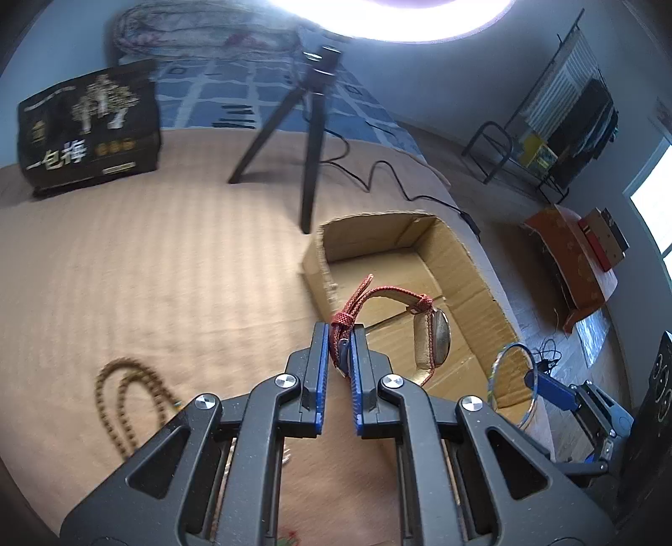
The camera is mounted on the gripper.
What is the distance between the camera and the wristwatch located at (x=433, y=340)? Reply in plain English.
The distance from the camera to the wristwatch located at (x=433, y=340) is 4.9 in.
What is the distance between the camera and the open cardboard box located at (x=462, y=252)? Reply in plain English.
The distance from the camera to the open cardboard box located at (x=462, y=252) is 10.7 in.
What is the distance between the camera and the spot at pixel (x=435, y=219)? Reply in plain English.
The distance from the camera to the spot at pixel (x=435, y=219) is 11.4 in.
